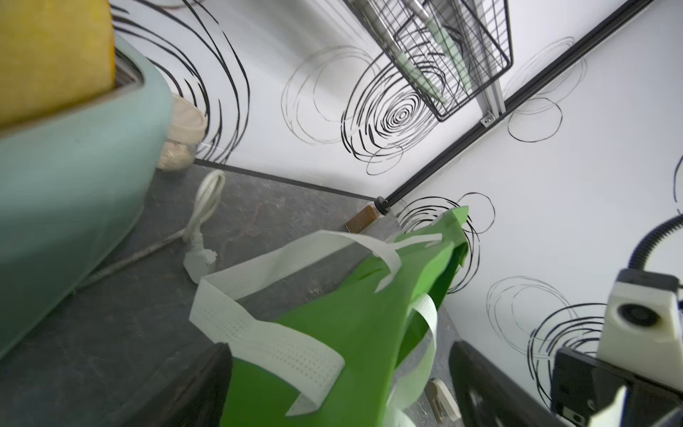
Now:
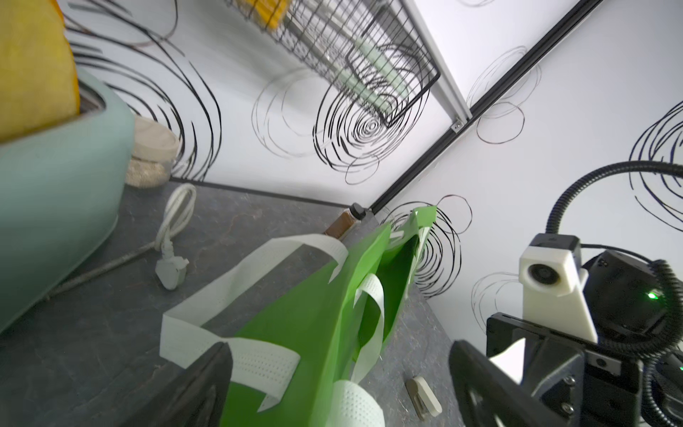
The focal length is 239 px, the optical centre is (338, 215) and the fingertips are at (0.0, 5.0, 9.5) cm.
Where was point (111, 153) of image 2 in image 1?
[147, 134]
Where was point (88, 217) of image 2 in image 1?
[117, 202]
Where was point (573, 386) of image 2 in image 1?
out of view
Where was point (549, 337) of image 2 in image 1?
[637, 383]
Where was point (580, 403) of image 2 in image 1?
out of view
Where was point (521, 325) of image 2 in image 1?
[598, 365]
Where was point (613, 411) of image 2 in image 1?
out of view
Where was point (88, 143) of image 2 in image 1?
[125, 122]
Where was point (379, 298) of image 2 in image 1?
[433, 322]
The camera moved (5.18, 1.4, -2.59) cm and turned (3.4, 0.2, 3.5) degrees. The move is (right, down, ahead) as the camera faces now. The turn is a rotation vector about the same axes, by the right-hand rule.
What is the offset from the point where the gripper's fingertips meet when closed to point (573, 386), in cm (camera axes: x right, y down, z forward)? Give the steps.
Same point in image 1: out of view, so can't triangulate
Depth ≈ 18.4 cm
Right of the camera ≈ 18.2 cm
Down from the camera ≈ 12.3 cm
From the fingertips = (right, down, depth) - fingertips = (18.2, 12.3, 18.4) - (0.0, 5.0, 9.5) = (18.2, 7.3, 8.9) cm
Between the fingers? no
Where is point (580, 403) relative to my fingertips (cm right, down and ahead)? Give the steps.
Same point in image 1: out of view, so can't triangulate
Depth ≈ 18.9 cm
Right of the camera ≈ 19.3 cm
Down from the camera ≈ 14.0 cm
From the fingertips = (right, down, depth) - fingertips = (19.3, 14.0, 18.9) - (0.0, 5.0, 9.5) = (19.3, 9.0, 9.4) cm
Between the fingers? no
